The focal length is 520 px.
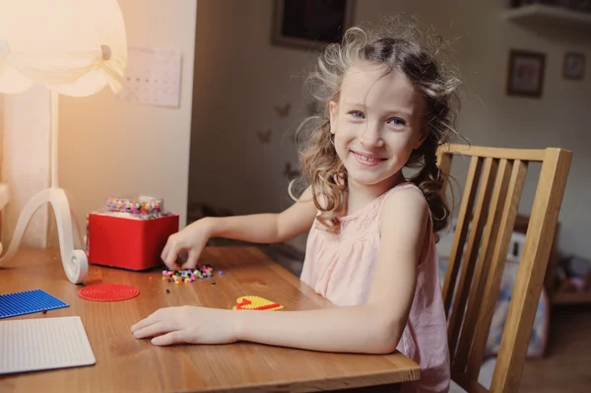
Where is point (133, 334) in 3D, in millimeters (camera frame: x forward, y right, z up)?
(645, -202, -172)

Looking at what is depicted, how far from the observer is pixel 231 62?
2.94m

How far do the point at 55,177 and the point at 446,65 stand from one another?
0.77 m

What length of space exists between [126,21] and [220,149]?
5.68 feet

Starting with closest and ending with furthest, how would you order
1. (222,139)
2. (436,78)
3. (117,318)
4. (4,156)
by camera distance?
(117,318) < (436,78) < (4,156) < (222,139)

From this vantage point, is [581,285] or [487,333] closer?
[487,333]

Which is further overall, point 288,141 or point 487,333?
point 288,141

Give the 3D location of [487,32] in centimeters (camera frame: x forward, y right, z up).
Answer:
(317, 118, 100)

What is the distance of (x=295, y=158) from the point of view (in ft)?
10.2

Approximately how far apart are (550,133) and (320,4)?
5.63 ft

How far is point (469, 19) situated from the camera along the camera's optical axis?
3123mm

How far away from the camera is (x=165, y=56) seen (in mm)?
1312

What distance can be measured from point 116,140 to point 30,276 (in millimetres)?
505

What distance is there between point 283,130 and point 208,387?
8.55ft

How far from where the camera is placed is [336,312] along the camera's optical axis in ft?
2.13

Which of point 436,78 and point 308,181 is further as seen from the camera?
point 308,181

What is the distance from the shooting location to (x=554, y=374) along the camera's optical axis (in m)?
2.15

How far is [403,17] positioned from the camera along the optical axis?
2.84m

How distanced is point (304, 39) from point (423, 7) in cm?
73

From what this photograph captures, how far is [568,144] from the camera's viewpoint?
344 centimetres

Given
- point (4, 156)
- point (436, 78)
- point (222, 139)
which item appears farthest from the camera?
point (222, 139)

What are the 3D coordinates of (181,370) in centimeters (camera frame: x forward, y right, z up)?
(55, -12, -19)

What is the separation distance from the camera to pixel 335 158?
3.48 feet
